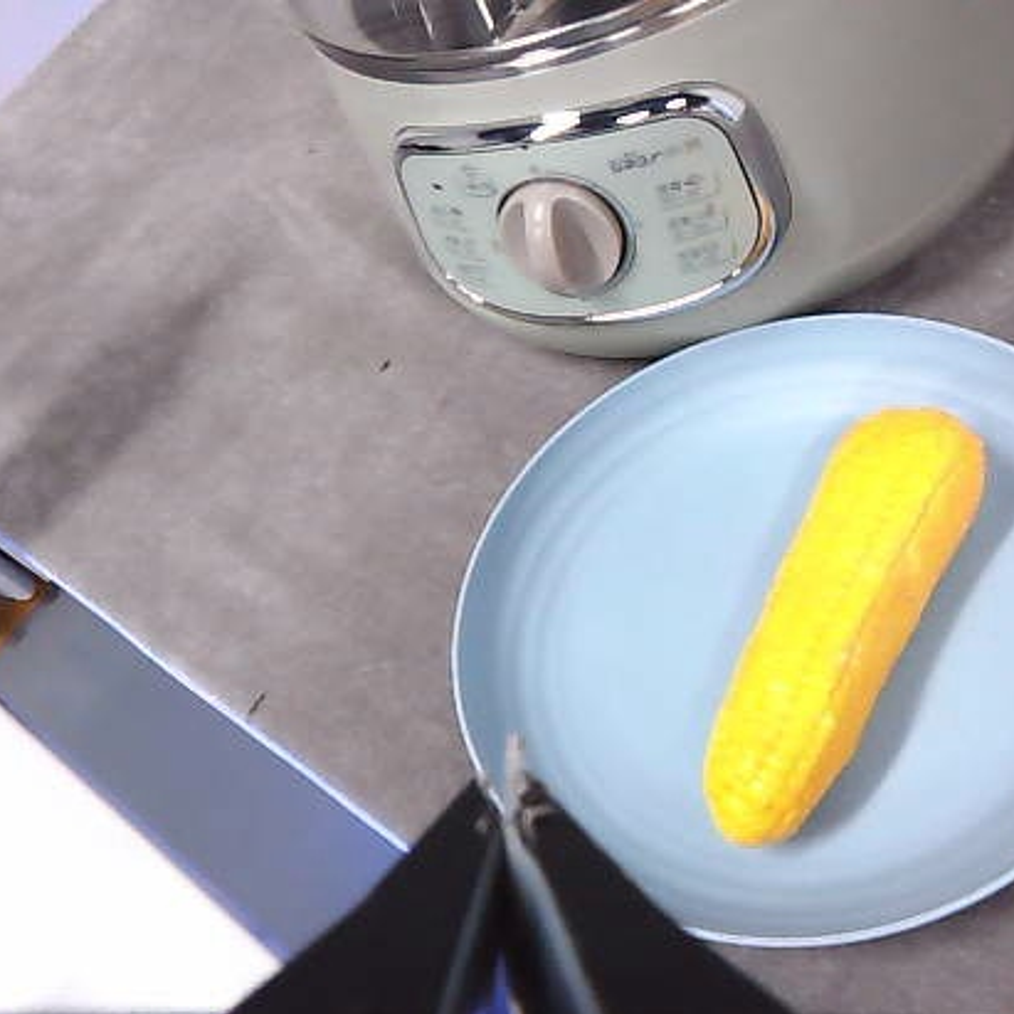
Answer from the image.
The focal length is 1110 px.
If I want a cropped picture showing the corn without the lid, should I cut from the right or left side?
A) left
B) right
-> A)
Suppose the robot picks up the corn, then the lid. Which way does its hand move between the picks, left or right?
A) left
B) right
-> A)
